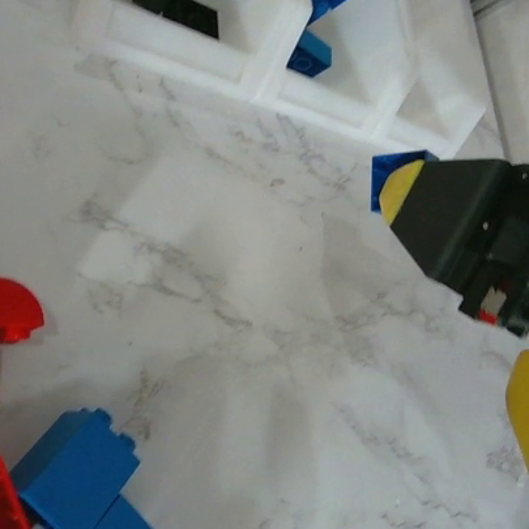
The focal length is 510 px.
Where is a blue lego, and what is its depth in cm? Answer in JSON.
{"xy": [71, 476], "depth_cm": 19.7}
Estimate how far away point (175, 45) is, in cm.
28.6
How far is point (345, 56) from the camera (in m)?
0.421
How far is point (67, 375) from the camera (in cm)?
23.8
